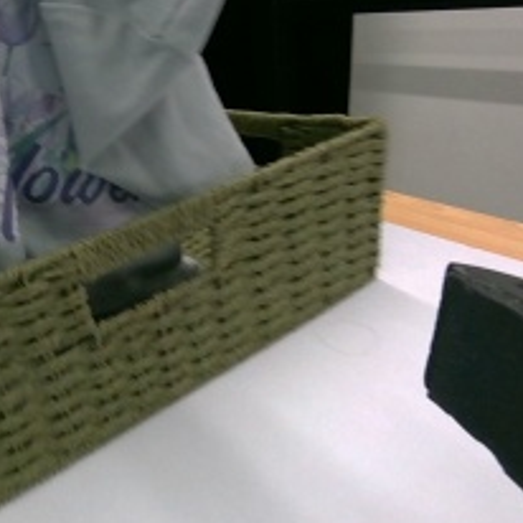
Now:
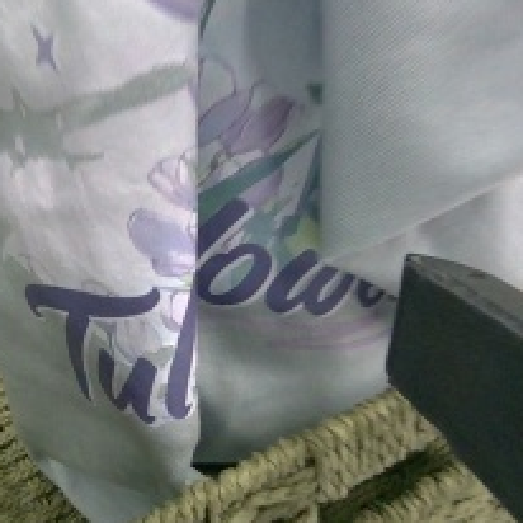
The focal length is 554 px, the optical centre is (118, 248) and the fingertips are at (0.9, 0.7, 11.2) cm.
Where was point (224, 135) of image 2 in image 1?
[24, 112]
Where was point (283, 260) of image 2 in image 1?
[65, 174]
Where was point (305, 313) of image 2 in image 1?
[82, 203]
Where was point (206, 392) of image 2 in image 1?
[35, 249]
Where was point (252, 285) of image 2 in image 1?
[51, 189]
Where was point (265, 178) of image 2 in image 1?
[48, 132]
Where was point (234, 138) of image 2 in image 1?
[29, 113]
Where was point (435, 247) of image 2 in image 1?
[142, 164]
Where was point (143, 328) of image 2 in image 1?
out of view
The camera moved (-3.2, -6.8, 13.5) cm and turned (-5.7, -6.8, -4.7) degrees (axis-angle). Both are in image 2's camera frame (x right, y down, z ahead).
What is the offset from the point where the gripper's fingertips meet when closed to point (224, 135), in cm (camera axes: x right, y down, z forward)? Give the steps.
Match in image 1: (24, 112)
Lens distortion: small
Without the rotation = (24, 112) rotated by (5.7, 6.8, 4.7) degrees = (103, 49)
Disparity in x = 103 - 224 = -121 px
Pixels from centre = 103 - 118 = -15 px
Depth = (focal length * move right - pixels from centre * move ahead) / disparity = (554 * (-3.2) - (-15) * 13.5) / (-121) = (-1772.8 - (-202.5)) / (-121) = -1570.3 / (-121) = 13.0 cm
Right of the camera = (x - centre x) * depth / focal length = (224 - 118) * 13.0 / 554 = 2.5 cm
Down from the camera = (y - centre y) * depth / focal length = (135 - 248) * 13.0 / 554 = -2.7 cm
Offset = (right, down, depth) - fingertips = (2.5, -2.7, 13.0) - (0.9, 0.7, 11.2) = (1.6, -3.4, 1.8) cm
If I closed now, would that point be between the fingertips? no
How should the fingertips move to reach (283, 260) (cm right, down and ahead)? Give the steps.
Match in image 1: (65, 174)
Lens distortion: small
Without the rotation = (65, 174) rotated by (5.7, 6.8, 4.7) degrees = (139, 116)
Disparity in x = 139 - 283 = -144 px
Pixels from centre = 139 - 118 = 21 px
Depth = (focal length * move right - pixels from centre * move ahead) / disparity = (554 * (-3.2) - 21 * 13.5) / (-144) = (-1772.8 - 283.5) / (-144) = -2056.3 / (-144) = 14.3 cm
Right of the camera = (x - centre x) * depth / focal length = (283 - 118) * 14.3 / 554 = 4.3 cm
Down from the camera = (y - centre y) * depth / focal length = (260 - 248) * 14.3 / 554 = 0.3 cm
Offset = (right, down, depth) - fingertips = (4.3, 0.3, 14.3) - (0.9, 0.7, 11.2) = (3.4, -0.4, 3.1) cm
If I closed now, would that point be between the fingertips? no
